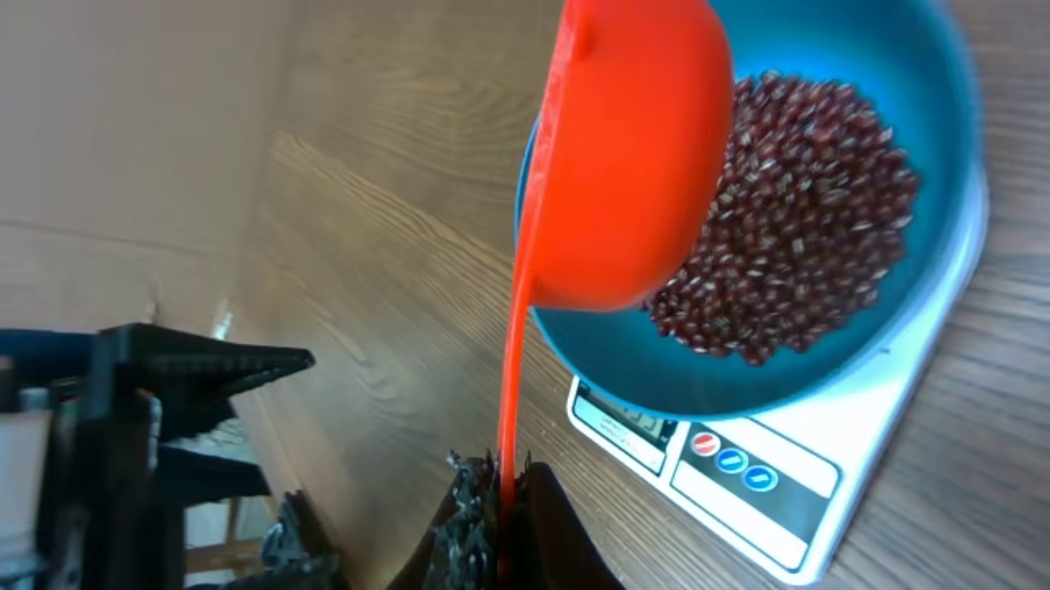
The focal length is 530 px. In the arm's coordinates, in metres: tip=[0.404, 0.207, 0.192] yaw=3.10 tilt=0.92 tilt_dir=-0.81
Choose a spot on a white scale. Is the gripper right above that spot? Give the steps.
White scale: pixel (763, 474)
Where the gripper would land: (814, 425)
Offset right in the image ≈ -0.024 m
Offset up in the image ≈ -0.023 m
Image right, in the arm's axes = (cos(yaw), sin(yaw)) = (cos(3.10), sin(3.10)) = (-0.999, 0.042)
Image up, in the arm's axes = (-sin(yaw), cos(yaw)) = (-0.042, -0.999)
Move = offset right · image right + offset up · image up = -0.024 · (-0.999, 0.042) + (-0.023) · (-0.042, -0.999) = (0.025, 0.022) m
Goal = tip + move = (0.404, 0.207) + (0.025, 0.022) = (0.429, 0.229) m
Length of the move = √(0.025² + 0.022²) = 0.033 m
Lined up (within 0.02 m)? 0.033 ≥ 0.02, so no
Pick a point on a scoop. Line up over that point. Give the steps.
Scoop: pixel (635, 113)
Where the gripper would land: (814, 425)
Offset right in the image ≈ 0.023 m (as if seen from straight overhead; perspective puts the point's pixel left of the landing spot)
Offset up in the image ≈ 0.064 m
Image right, in the arm's axes = (cos(yaw), sin(yaw)) = (cos(3.10), sin(3.10)) = (-0.999, 0.042)
Image up, in the arm's axes = (-sin(yaw), cos(yaw)) = (-0.042, -0.999)
Move = offset right · image right + offset up · image up = 0.023 · (-0.999, 0.042) + 0.064 · (-0.042, -0.999) = (-0.026, -0.063) m
Goal = tip + move = (0.404, 0.207) + (-0.026, -0.063) = (0.378, 0.144) m
Length of the move = √((-0.026)² + (-0.063)²) = 0.068 m
Already lined up (within 0.02 m)? 0.068 ≥ 0.02, so no
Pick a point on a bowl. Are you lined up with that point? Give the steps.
Bowl: pixel (876, 43)
Where the gripper would land: (814, 425)
Offset right in the image ≈ 0.042 m
Offset up in the image ≈ 0.133 m
Image right, in the arm's axes = (cos(yaw), sin(yaw)) = (cos(3.10), sin(3.10)) = (-0.999, 0.042)
Image up, in the arm's axes = (-sin(yaw), cos(yaw)) = (-0.042, -0.999)
Move = offset right · image right + offset up · image up = 0.042 · (-0.999, 0.042) + 0.133 · (-0.042, -0.999) = (-0.048, -0.131) m
Goal = tip + move = (0.404, 0.207) + (-0.048, -0.131) = (0.356, 0.076) m
Length of the move = √((-0.048)² + (-0.131)²) = 0.140 m
Lined up (within 0.02 m)? 0.140 ≥ 0.02, so no
